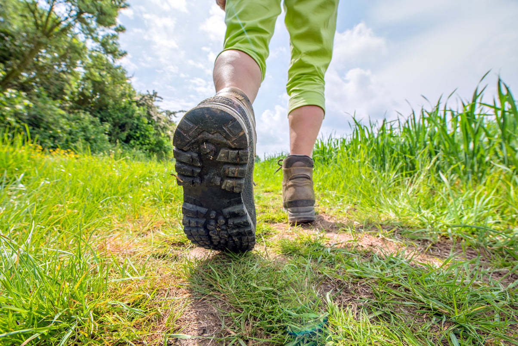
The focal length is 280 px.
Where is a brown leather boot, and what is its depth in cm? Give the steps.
Position in the image: (298, 188)
Edges: (296, 155), (301, 223)
Span in the image = sqrt((301 - 296)**2 + (223 - 155)**2) = 68 px
Physical span ~ 18.8 cm
Depth = focal length * physical span / span in the image = 280 * 18.8 / 68 = 77.4 cm
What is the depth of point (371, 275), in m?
0.490
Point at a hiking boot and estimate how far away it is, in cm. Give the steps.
Position in the image: (217, 171)
Edges: (216, 94), (219, 249)
Span in the image = sqrt((219 - 216)**2 + (249 - 94)**2) = 155 px
Physical span ~ 26.4 cm
Depth = focal length * physical span / span in the image = 280 * 26.4 / 155 = 47.7 cm
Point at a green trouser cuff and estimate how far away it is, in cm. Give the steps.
Position in the image: (306, 99)
Edges: (288, 101), (323, 97)
Span in the image = sqrt((323 - 288)**2 + (101 - 97)**2) = 35 px
Physical span ~ 9.8 cm
Depth = focal length * physical span / span in the image = 280 * 9.8 / 35 = 78.4 cm
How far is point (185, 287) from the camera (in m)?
0.474
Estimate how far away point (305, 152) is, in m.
0.785
